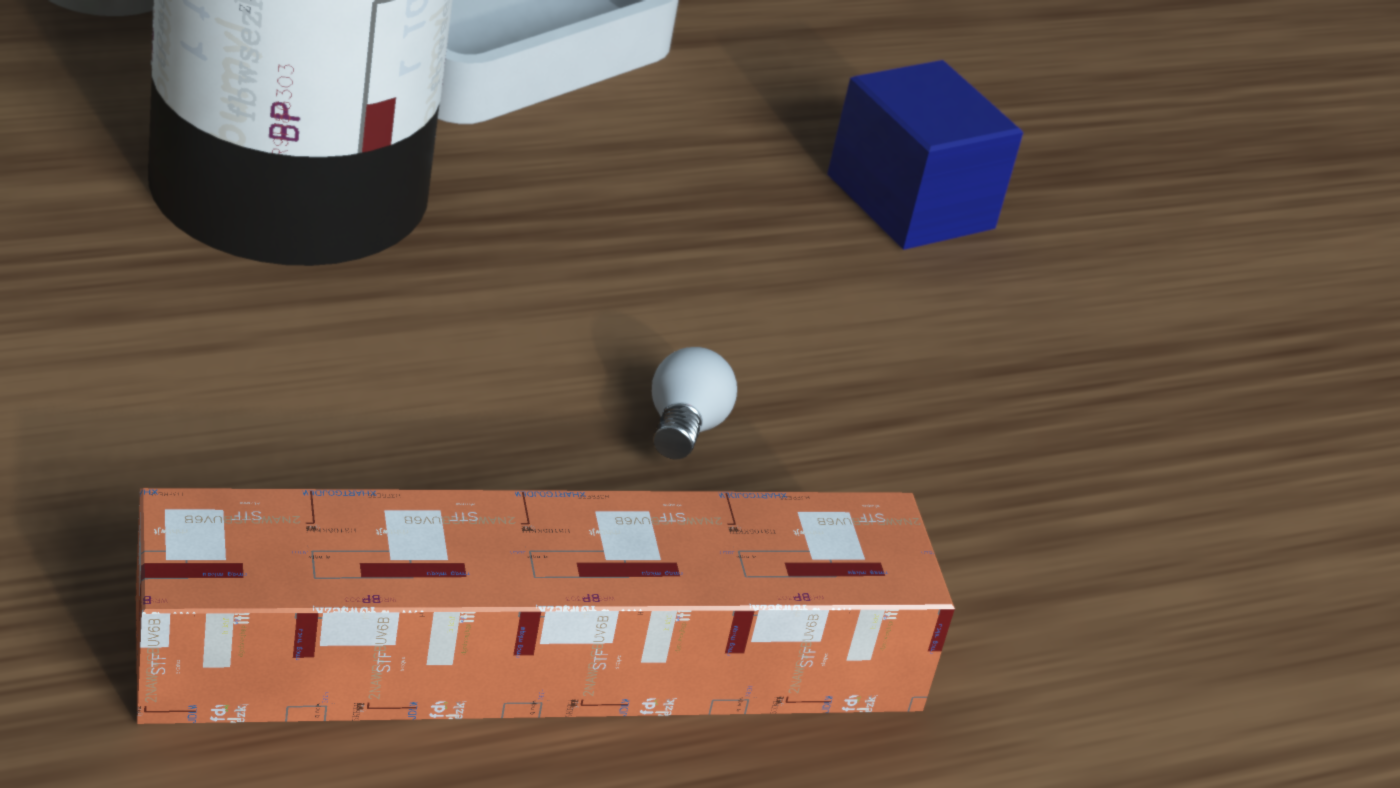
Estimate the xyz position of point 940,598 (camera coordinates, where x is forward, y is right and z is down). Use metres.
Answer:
(0.635, 0.061, 0.052)

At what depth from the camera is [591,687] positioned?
24.76 inches

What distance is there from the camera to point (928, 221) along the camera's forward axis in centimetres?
82.1

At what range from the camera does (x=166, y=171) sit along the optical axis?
76.3 cm

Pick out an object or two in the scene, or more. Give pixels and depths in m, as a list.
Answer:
- bulb (690, 398): 0.714 m
- block (924, 153): 0.802 m

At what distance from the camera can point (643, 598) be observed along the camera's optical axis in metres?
0.617

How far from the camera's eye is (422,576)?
61.0cm

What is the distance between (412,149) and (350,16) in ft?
0.199

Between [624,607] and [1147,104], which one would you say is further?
[1147,104]

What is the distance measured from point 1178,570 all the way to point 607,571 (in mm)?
188

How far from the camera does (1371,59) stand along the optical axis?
98.4cm

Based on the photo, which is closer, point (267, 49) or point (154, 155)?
point (267, 49)

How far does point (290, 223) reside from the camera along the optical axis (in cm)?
75.4

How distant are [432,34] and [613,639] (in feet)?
0.704

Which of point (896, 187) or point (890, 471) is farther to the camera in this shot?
point (896, 187)

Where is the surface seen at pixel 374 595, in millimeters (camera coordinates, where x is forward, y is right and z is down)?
(602, -78, 48)

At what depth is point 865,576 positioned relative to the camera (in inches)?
25.09

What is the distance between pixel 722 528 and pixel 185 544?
0.135 meters
